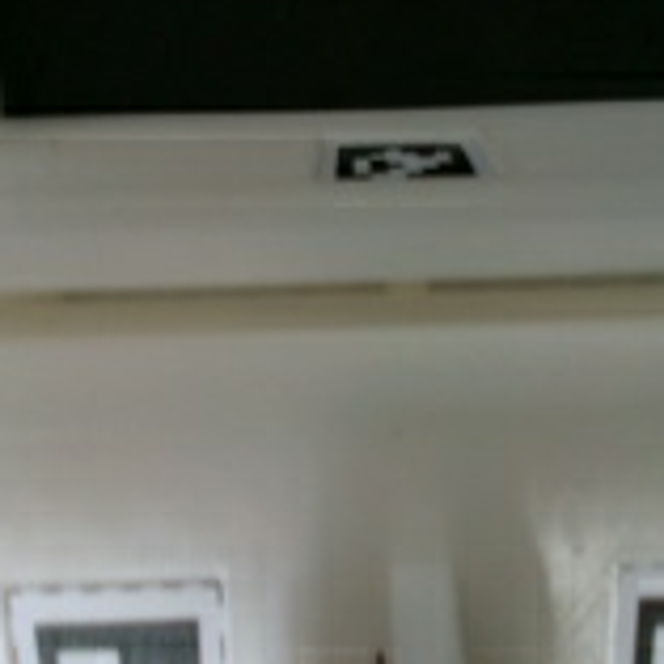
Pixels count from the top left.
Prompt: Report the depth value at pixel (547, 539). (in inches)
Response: Approximately 2.8 inches

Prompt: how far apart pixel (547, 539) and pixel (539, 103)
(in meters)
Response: Approximately 0.068 meters

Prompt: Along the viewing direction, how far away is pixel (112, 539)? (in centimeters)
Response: Approximately 7.3 centimeters

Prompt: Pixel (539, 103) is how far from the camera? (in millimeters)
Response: Approximately 125 millimeters

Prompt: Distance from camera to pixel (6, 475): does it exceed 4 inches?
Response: No

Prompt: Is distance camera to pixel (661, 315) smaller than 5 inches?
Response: Yes

